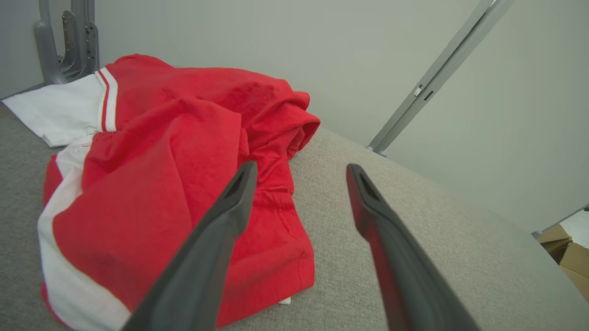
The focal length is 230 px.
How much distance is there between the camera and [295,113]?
0.774 feet

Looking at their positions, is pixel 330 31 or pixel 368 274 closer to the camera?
pixel 368 274

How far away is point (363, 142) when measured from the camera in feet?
2.559

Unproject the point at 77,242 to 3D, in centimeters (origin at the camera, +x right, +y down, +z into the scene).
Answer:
(-11.3, 4.4, 11.1)

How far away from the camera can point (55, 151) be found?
0.184 m

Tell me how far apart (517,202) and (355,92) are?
0.765 m

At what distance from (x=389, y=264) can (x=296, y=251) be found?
0.385ft

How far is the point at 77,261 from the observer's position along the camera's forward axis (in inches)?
4.36

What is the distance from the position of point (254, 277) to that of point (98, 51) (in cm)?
78.9

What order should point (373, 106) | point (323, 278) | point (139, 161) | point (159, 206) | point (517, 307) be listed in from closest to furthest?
point (159, 206), point (139, 161), point (323, 278), point (517, 307), point (373, 106)

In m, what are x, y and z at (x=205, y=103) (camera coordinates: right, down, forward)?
(-0.069, -0.044, 0.176)

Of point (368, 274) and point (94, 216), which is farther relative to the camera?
point (368, 274)

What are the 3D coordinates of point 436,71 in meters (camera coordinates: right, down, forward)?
(0.395, -0.244, 0.607)

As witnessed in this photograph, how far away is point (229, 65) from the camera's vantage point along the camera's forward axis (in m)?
0.593

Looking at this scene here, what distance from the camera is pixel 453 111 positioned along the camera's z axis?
66.6cm

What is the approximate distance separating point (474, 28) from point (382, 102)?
282 millimetres

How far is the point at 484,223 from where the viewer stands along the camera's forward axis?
42.4 centimetres

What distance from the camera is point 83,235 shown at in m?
0.113

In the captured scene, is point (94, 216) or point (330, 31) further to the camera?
point (330, 31)

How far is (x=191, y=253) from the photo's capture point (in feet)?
0.212

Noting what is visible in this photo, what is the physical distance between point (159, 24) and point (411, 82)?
2.255ft

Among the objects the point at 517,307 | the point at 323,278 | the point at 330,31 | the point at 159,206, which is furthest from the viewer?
the point at 330,31

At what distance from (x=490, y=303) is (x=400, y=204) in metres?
0.159
